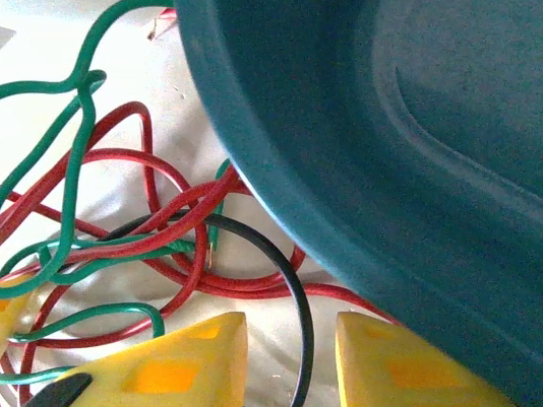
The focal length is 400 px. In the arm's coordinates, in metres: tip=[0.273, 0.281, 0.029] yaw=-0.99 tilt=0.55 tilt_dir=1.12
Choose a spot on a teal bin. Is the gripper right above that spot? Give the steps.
Teal bin: at (408, 90)
Spot straight below the gripper: (309, 313)
Error right in the picture ≈ 0.026 m
Error up in the picture ≈ 0.058 m
Picture right, in the arm's axes = (cos(yaw), sin(yaw)) = (cos(-0.99), sin(-0.99)) = (0.549, -0.836)
Picture up, in the arm's axes = (-sin(yaw), cos(yaw)) = (0.836, 0.549)
Move = error right × picture right + error up × picture up = 0.026 × (0.549, -0.836) + 0.058 × (0.836, 0.549) = (0.063, 0.010) m
Target = tip + move = (0.273, 0.281) + (0.063, 0.010) = (0.336, 0.291) m
Distance to move = √(0.063² + 0.010²) = 0.064 m
Lined up (within 0.02 m)? 0.064 ≥ 0.02, so no
